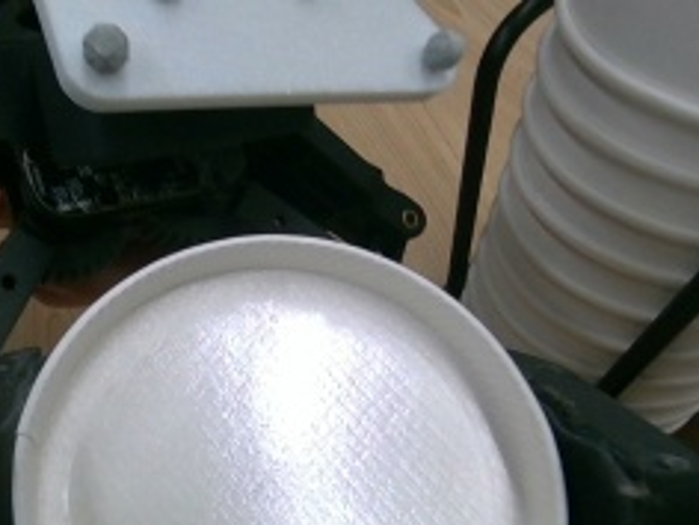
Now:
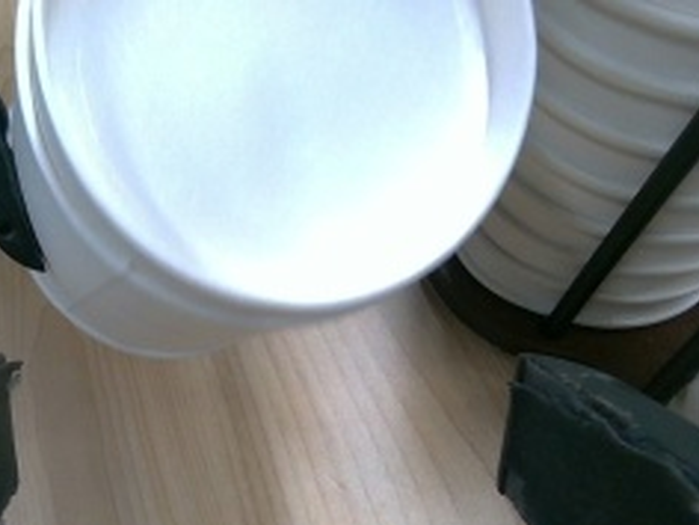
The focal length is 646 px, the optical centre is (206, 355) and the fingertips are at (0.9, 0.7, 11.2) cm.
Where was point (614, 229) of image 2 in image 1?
[630, 351]
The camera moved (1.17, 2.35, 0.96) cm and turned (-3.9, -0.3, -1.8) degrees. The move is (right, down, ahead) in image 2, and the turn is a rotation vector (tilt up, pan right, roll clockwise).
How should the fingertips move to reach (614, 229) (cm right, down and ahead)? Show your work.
In image 1: (630, 351)
Lens distortion: small
Without the rotation = (630, 351) rotated by (3.9, 0.3, 1.8) degrees = (636, 320)
Disparity in y = 320 - 229 = 91 px
Pixels from centre = 320 - 355 = -35 px
Depth = (focal length · move down - pixels from centre · move ahead) / disparity = (646 · 2.35 - (-35) · 0.96) / 91 = (1518.1 - (-33.6)) / 91 = 1551.7 / 91 = 17.1 cm
Right of the camera ≈ 11.0 cm
Down from the camera ≈ -3.3 cm
From the fingertips = (right, down, depth) - fingertips = (11.0, -3.3, 17.1) - (0.9, 0.7, 11.2) = (10.1, -4.0, 5.9) cm
Between the fingers? no
